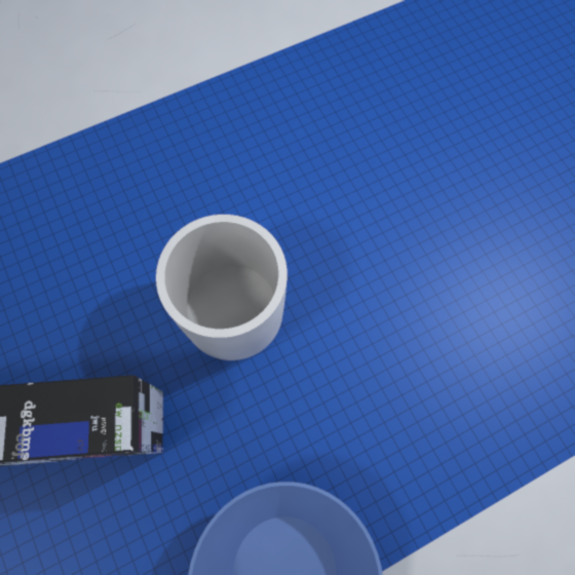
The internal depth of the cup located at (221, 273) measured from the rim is 60 millimeters.
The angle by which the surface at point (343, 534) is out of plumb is 30 deg.
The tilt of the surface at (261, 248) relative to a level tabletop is 89 deg.
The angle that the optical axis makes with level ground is 72 deg.
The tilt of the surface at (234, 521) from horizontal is 61 deg.
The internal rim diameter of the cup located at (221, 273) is 54 millimeters.
